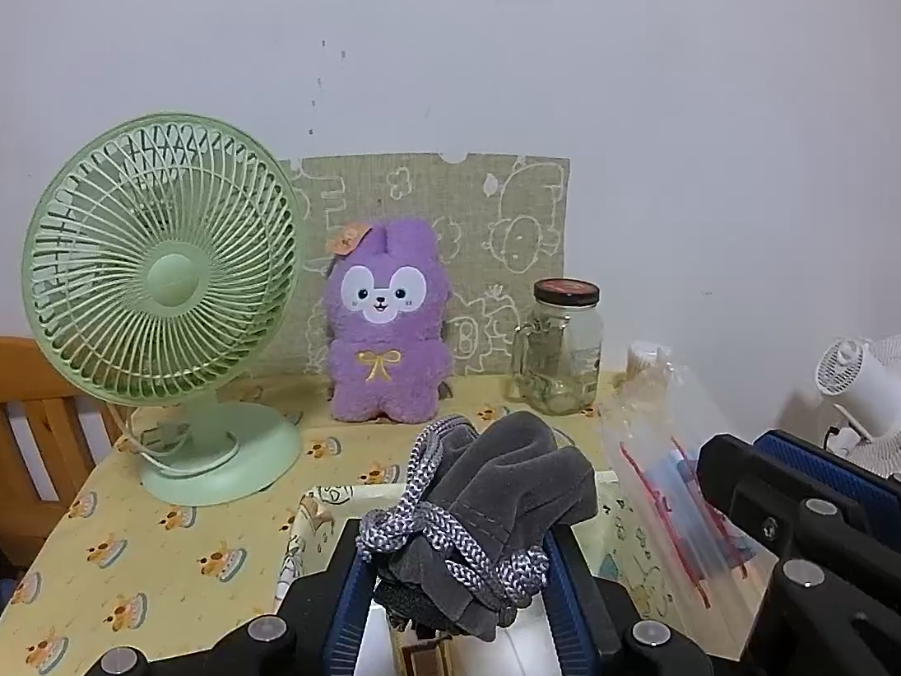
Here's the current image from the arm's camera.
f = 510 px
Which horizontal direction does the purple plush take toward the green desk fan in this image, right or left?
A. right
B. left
B
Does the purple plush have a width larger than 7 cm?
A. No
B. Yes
B
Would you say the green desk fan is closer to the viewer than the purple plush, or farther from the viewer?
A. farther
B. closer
B
